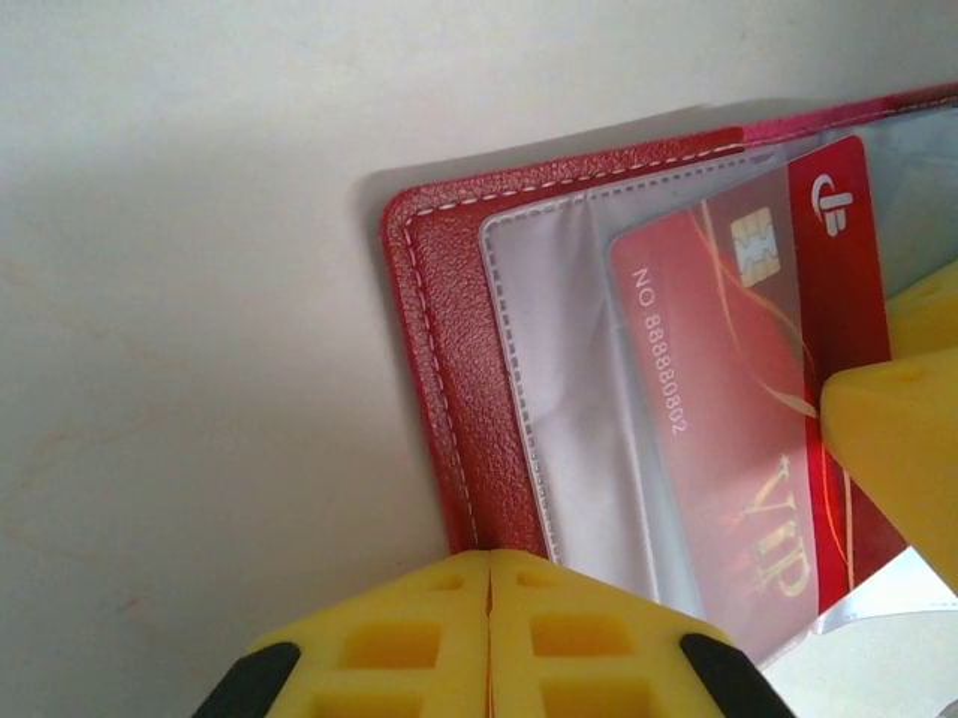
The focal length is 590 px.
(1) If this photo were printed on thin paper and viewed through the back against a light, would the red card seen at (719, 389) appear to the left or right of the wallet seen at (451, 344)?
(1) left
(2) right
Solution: (1) left
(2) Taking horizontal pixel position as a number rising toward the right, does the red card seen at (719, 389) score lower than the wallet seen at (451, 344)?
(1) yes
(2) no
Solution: (2) no
